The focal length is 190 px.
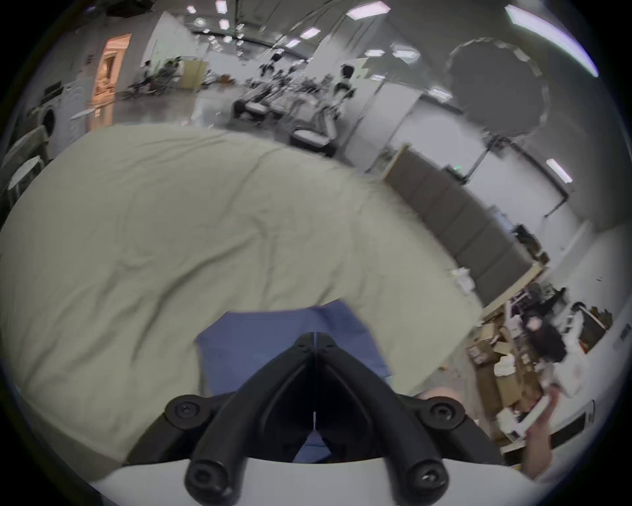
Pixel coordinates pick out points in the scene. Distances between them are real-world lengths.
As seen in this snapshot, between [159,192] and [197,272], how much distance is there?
243 millimetres

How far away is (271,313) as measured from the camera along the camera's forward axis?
0.825ft

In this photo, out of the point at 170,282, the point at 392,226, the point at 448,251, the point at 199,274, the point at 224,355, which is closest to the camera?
the point at 224,355

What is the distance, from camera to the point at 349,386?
70 millimetres

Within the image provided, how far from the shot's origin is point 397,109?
228.2 cm

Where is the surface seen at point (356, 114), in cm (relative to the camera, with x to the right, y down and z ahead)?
(84.1, -287.4, 311.6)

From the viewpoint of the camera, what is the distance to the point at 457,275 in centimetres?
74.0

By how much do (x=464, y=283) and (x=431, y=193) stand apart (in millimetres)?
623

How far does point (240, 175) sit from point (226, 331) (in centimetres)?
44.1

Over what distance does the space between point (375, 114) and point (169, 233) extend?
3.773 meters

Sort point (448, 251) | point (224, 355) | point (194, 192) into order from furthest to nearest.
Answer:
point (448, 251)
point (194, 192)
point (224, 355)

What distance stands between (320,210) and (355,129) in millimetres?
3651

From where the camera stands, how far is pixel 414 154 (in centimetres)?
111.4

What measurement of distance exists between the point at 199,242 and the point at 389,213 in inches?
30.73

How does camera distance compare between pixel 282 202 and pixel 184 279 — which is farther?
pixel 282 202

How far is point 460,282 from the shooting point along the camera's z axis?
67.0cm

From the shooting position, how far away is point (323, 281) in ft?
1.128

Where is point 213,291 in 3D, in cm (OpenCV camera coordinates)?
(-14.5, 5.3, 23.4)

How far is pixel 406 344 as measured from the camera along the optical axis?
1.069 ft

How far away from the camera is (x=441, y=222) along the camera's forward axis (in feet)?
3.106

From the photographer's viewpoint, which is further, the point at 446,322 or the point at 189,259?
the point at 446,322

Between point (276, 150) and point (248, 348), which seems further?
point (276, 150)

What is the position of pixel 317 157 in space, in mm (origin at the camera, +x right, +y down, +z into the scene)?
(7, -555, 984)
